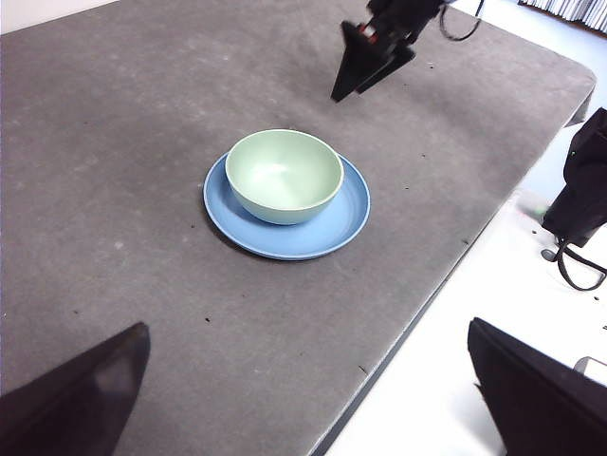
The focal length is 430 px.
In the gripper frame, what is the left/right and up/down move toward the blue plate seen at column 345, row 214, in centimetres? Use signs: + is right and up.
4.2, -9.8

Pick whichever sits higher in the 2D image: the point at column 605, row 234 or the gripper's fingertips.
the point at column 605, row 234

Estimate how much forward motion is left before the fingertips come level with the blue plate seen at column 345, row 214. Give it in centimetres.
39.8

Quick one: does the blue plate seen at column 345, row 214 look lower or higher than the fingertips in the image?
higher

